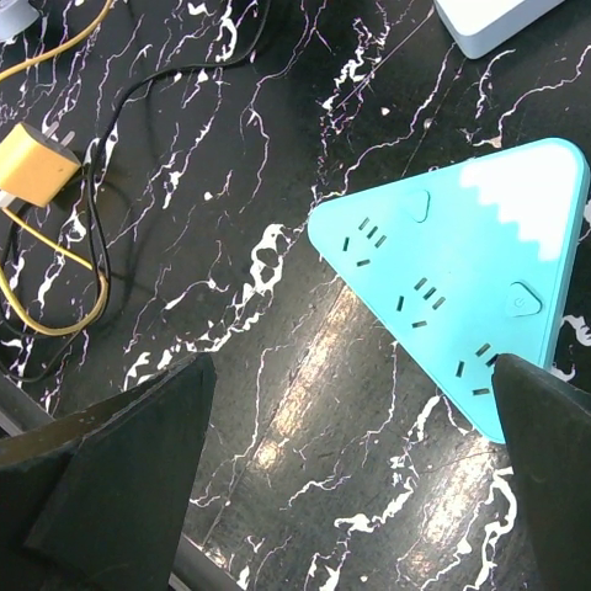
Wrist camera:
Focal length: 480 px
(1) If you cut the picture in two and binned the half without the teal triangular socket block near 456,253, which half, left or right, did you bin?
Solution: left
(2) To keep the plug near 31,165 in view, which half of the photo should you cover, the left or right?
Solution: right
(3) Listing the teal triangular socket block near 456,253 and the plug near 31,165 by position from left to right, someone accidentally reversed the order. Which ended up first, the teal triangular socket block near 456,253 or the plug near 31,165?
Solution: the teal triangular socket block
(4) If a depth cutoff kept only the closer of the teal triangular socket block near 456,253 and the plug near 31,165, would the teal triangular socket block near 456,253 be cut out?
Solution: no
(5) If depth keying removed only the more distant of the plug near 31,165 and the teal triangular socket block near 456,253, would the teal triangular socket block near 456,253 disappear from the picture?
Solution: no
